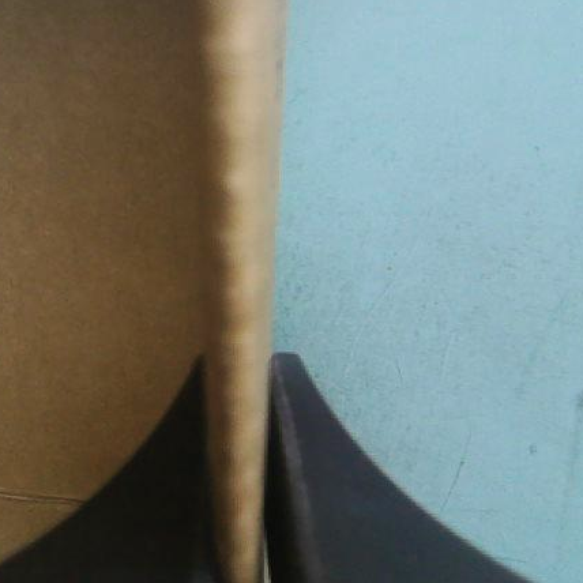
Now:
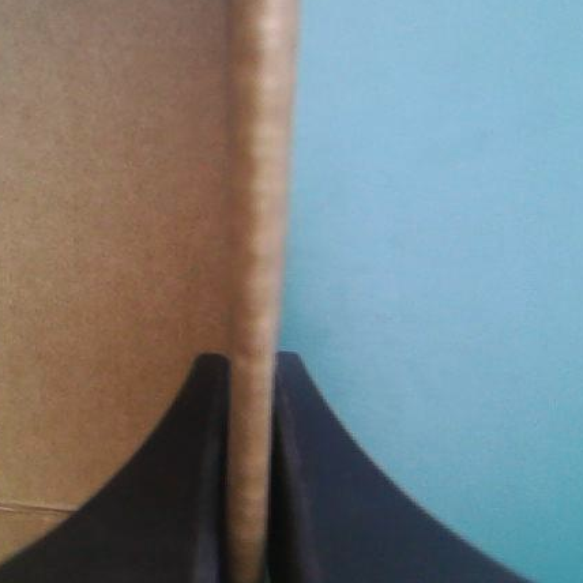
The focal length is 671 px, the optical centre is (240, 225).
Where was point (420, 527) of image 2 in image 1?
on the gripper
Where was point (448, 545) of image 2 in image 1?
on the gripper
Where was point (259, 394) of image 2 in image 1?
moved
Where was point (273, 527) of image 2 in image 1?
on the gripper
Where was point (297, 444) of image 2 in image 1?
on the gripper
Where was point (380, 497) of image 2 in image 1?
on the gripper
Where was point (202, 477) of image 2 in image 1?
on the gripper
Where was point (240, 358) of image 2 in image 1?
moved
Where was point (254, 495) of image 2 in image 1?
moved
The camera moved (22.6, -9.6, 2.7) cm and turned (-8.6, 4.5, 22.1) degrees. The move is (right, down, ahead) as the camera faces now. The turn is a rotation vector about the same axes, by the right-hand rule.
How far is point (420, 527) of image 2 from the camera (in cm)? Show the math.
Same point in image 1: it moves with the camera, so can't triangulate
Depth ≈ 7.0 cm
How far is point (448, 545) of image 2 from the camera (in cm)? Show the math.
Same point in image 1: it moves with the camera, so can't triangulate
Depth ≈ 6.6 cm
